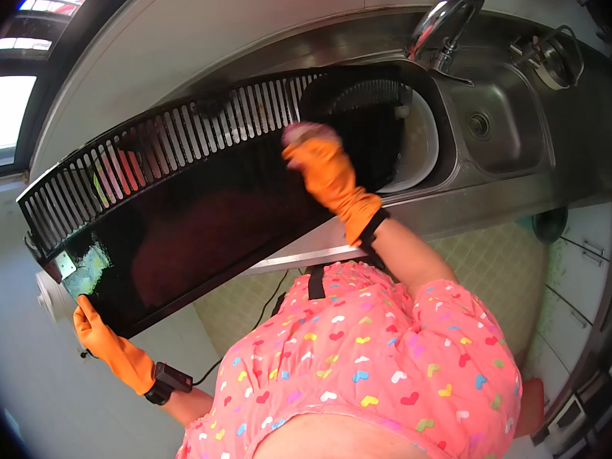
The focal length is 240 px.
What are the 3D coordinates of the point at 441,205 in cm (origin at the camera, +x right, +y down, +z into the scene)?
(31.4, -5.6, 48.6)

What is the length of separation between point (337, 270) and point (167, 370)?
0.407 meters

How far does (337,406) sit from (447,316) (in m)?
0.157

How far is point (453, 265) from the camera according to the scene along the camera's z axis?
3.981ft

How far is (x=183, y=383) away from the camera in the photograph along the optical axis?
286mm

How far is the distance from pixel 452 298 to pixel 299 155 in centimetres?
32.0

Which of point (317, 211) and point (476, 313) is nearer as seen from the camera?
point (476, 313)

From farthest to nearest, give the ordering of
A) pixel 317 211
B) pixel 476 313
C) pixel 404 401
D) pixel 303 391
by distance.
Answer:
pixel 317 211
pixel 476 313
pixel 303 391
pixel 404 401

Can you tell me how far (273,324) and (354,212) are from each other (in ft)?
0.754

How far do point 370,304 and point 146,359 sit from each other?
35.1 centimetres

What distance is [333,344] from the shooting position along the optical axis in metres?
0.230

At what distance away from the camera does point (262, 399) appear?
191 millimetres

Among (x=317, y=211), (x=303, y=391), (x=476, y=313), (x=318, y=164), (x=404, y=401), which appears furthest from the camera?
(x=317, y=211)

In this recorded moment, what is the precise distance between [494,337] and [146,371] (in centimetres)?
45.6

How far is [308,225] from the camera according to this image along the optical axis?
49.9 centimetres

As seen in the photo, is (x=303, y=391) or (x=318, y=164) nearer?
(x=303, y=391)

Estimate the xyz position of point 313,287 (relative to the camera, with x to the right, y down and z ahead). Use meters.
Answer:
(0.016, 0.117, 0.464)

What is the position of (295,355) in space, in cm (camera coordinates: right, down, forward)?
(-1.2, 13.4, 22.9)

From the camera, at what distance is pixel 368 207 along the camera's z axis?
1.331ft

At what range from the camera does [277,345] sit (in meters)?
0.264

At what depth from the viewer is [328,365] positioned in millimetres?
208

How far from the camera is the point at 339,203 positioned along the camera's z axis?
1.377ft
